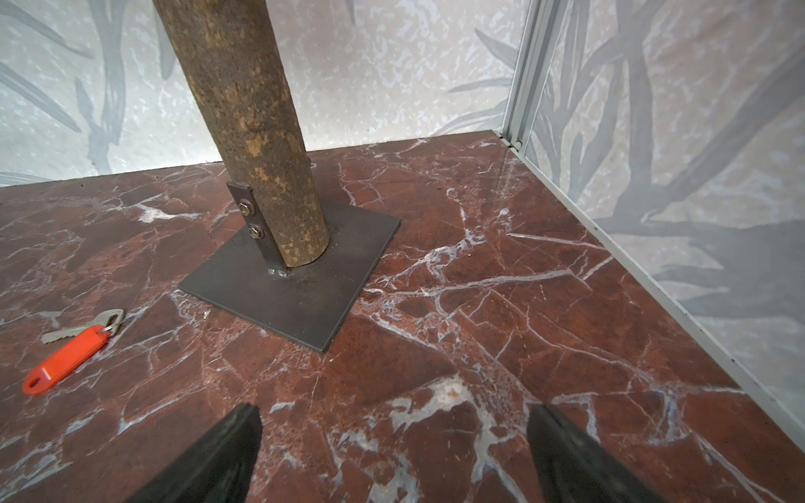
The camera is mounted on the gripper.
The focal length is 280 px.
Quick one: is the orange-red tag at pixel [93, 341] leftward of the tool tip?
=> yes
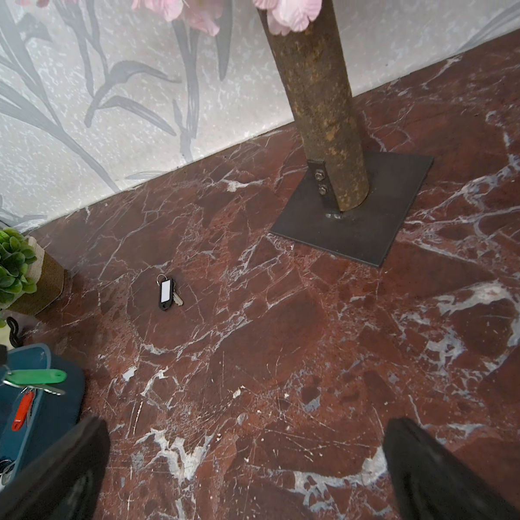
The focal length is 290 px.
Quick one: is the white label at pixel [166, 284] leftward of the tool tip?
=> yes
